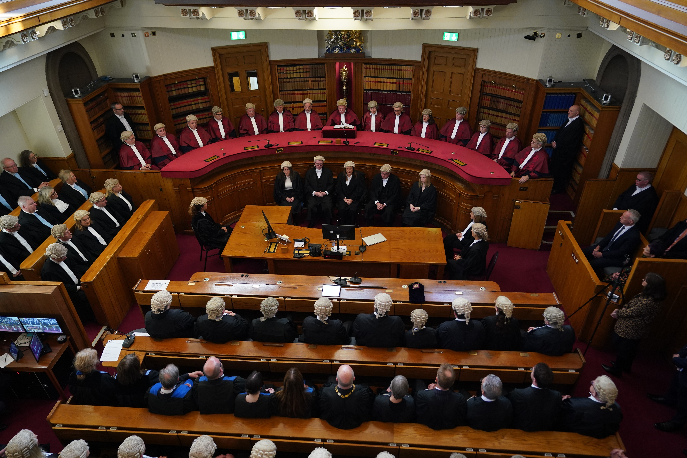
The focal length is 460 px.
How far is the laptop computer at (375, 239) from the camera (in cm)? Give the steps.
Edge pixels: (364, 242), (383, 236)
Actual size ≈ 32.0 cm
Size in the image = √((383 - 364)² + (242 - 236)²) = 20 px
Depth = focal length × actual size / size in the image = 460 × 32.0 / 20 = 736.0 cm
